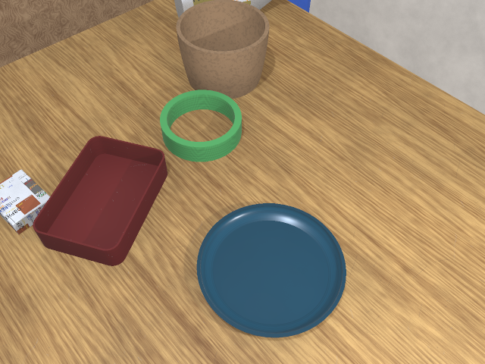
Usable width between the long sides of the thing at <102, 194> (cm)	8
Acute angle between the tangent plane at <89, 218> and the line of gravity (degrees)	90
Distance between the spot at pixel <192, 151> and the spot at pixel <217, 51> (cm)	12
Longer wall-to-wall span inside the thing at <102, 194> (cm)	12
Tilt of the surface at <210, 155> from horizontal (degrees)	90
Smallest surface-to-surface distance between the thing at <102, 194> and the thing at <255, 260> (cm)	7
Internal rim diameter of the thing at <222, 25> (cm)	10
